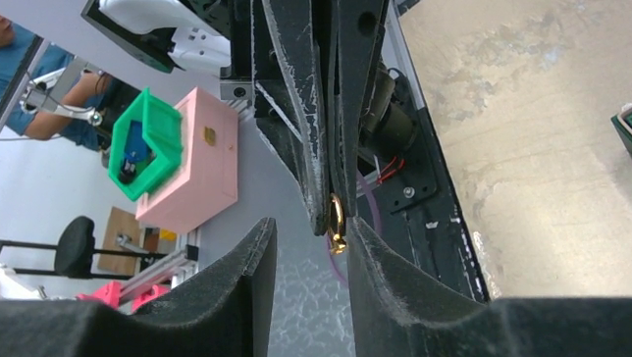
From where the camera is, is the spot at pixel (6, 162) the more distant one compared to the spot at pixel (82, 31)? Yes
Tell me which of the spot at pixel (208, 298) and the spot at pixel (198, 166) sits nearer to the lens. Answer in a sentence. The spot at pixel (208, 298) is nearer the lens.
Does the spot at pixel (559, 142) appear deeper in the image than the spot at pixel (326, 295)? No
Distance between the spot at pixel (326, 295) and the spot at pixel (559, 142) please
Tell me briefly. approx 32.2 centimeters
